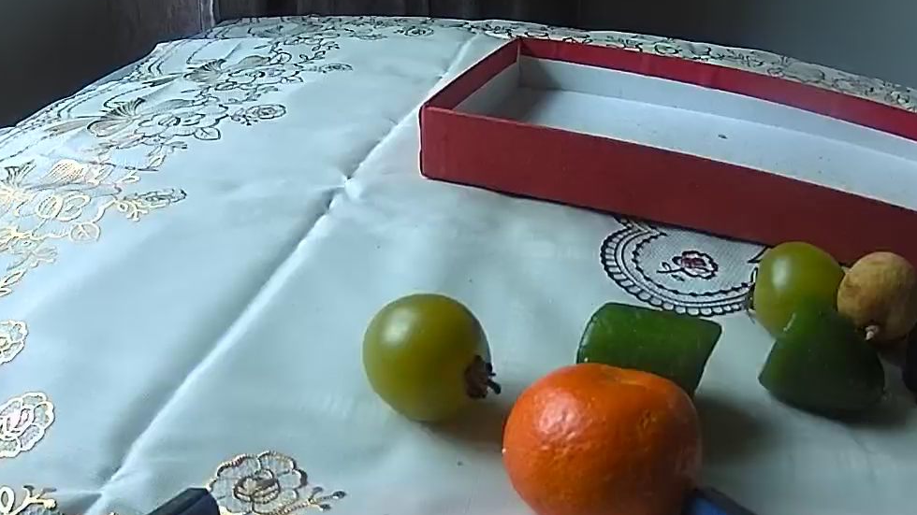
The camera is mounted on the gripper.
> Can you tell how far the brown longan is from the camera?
Approximately 18.4 cm.
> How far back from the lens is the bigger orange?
Approximately 13.6 cm.
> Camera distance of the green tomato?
Approximately 17.4 cm.
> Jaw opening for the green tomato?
Approximately 3.3 cm.
